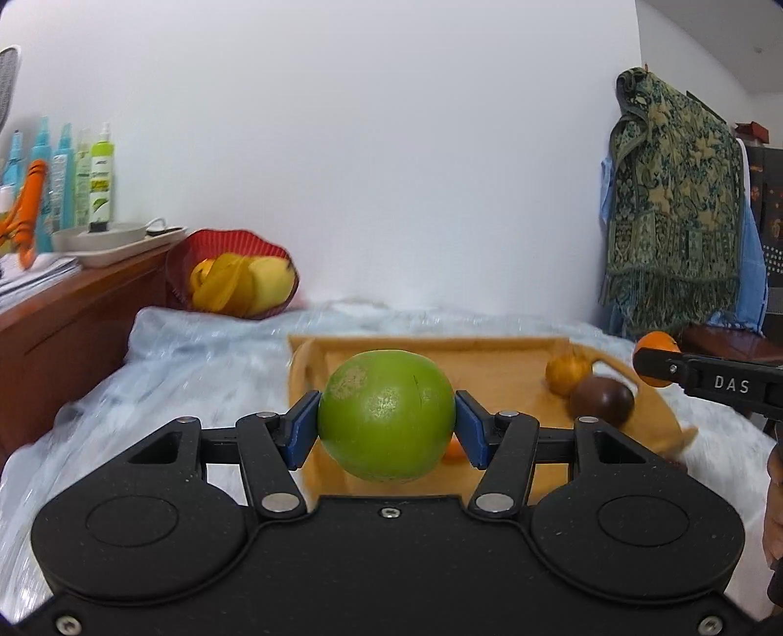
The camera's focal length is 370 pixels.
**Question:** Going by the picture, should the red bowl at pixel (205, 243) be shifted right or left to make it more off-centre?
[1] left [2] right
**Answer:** 1

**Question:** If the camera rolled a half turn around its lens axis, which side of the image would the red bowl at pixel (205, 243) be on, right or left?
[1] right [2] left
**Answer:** 1

